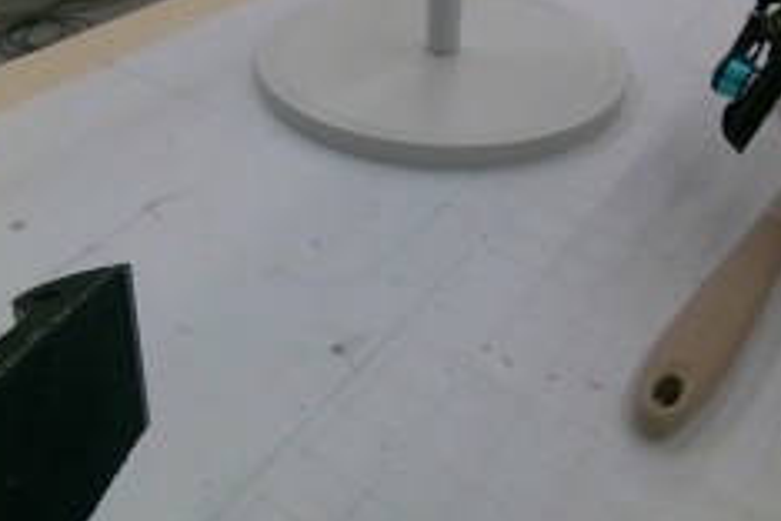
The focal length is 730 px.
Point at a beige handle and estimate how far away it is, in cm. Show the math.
Location: (692, 359)
Edge pixels: (716, 269), (761, 303)
Size in pixels = √((761 − 716)² + (303 − 269)²) = 56 px
Actual size ≈ 2.0 cm
Distance = focal length × actual size ÷ size in pixels = 730 × 2.0 ÷ 56 = 26.1 cm
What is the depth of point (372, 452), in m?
0.23
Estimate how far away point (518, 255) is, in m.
0.30
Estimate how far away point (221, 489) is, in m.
0.22
